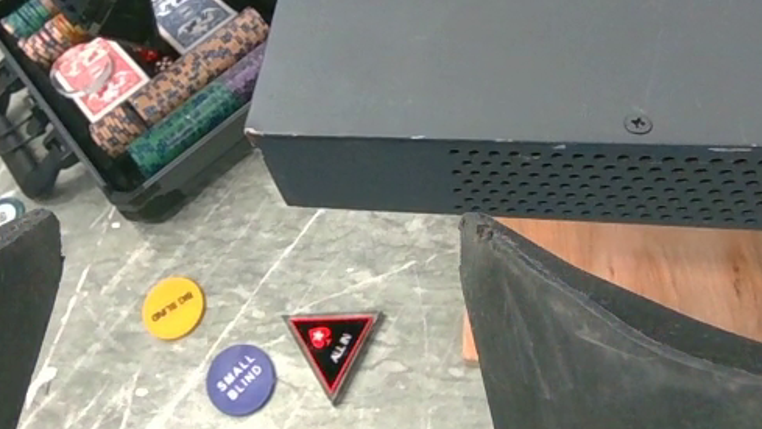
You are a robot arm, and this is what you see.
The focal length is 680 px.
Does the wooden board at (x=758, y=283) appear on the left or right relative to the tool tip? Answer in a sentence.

The side of the gripper that the wooden board is on is the right.

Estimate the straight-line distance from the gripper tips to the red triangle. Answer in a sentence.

From the end effector fingertips to the red triangle it is 33.6 cm.

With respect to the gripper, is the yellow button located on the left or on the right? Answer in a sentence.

To grasp the yellow button, the jaws have to slide left.

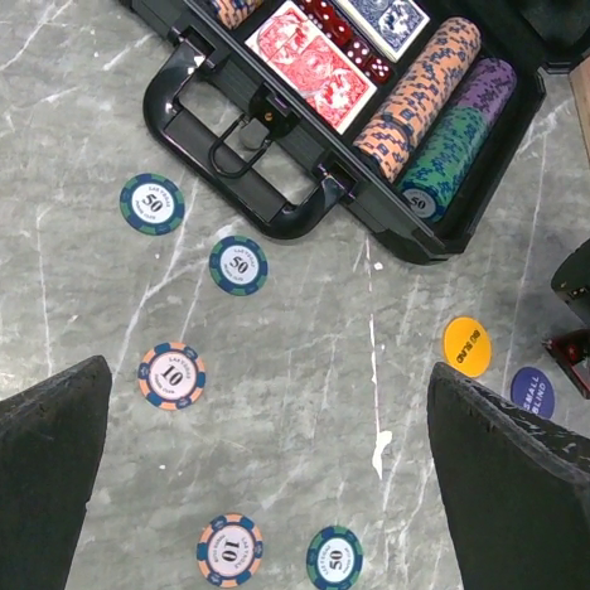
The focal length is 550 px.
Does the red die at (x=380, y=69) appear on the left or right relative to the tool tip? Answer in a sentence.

The side of the gripper that the red die at (x=380, y=69) is on is the right.

